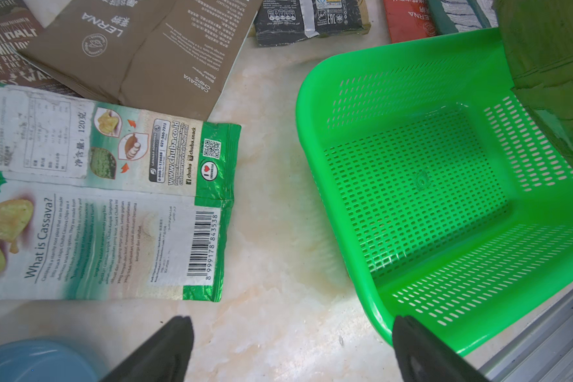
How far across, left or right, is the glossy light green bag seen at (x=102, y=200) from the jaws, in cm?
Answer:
17.5cm left
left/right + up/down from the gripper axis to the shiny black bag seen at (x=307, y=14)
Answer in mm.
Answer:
30mm right, 157mm up
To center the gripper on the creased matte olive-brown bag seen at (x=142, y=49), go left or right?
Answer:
left
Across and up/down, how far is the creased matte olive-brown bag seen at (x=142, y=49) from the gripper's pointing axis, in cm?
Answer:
15.2cm left, 11.4cm up
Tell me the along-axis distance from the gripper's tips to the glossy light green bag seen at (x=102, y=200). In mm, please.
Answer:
~122mm
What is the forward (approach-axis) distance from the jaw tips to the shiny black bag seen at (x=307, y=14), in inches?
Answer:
~11.6in
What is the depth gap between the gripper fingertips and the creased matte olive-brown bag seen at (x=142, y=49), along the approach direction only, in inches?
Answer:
~8.4in
